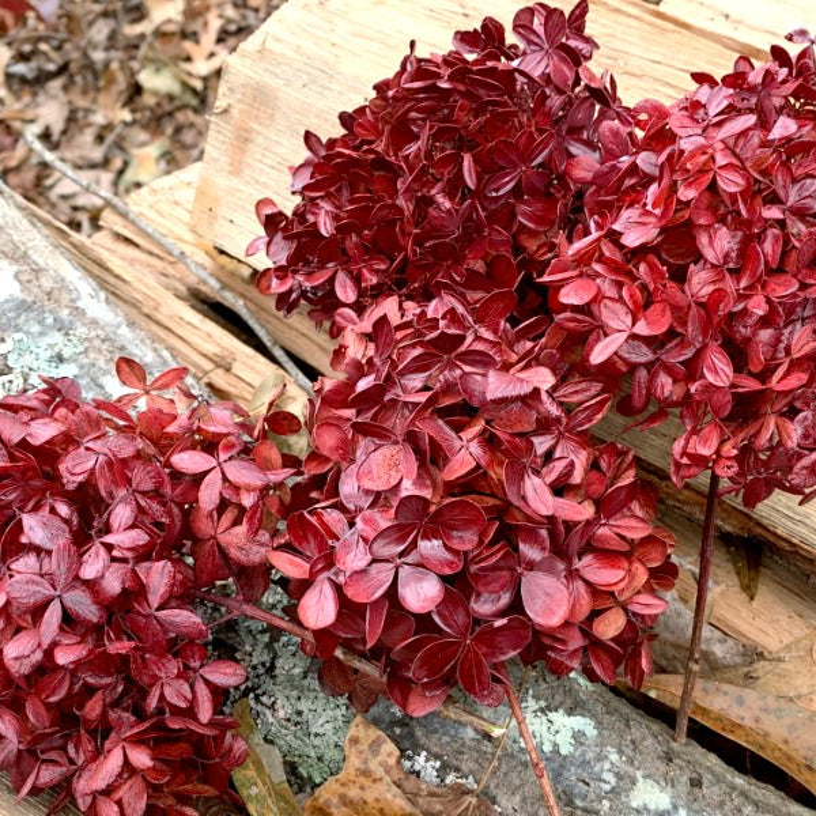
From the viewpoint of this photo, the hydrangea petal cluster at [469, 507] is 21.7 in away.
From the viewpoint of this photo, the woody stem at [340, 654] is 23.7 in away.
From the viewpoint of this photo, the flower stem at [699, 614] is 25.3 in away.
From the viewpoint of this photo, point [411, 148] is 25.3 in away.
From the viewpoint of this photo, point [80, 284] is 29.7 in away.
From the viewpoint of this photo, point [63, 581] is 22.4 in away.
